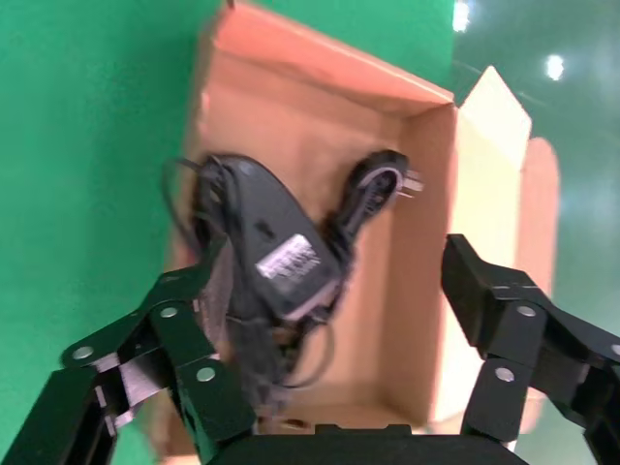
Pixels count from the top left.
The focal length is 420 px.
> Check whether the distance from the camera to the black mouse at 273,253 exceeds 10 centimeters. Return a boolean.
true
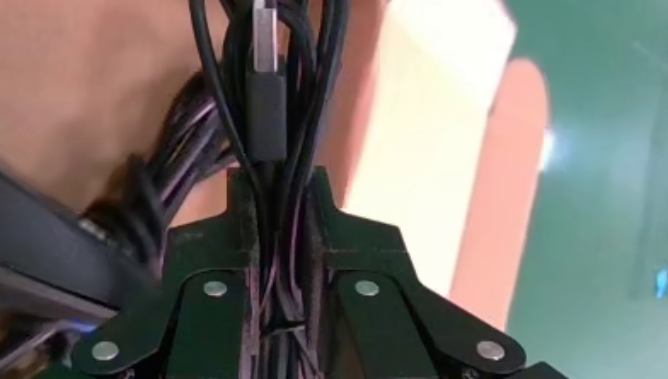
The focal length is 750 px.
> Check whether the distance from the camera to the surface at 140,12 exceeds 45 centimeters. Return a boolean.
false
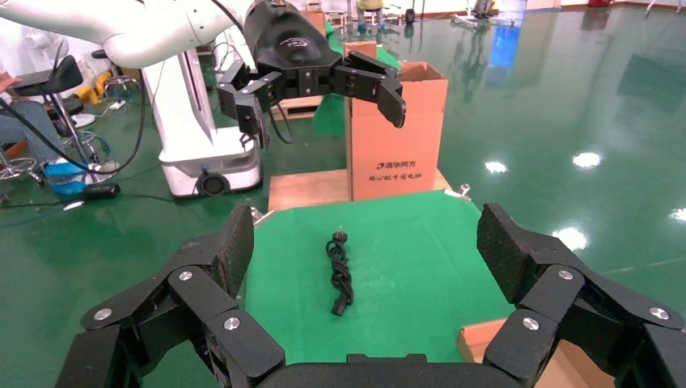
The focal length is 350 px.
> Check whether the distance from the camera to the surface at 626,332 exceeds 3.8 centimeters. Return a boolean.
true
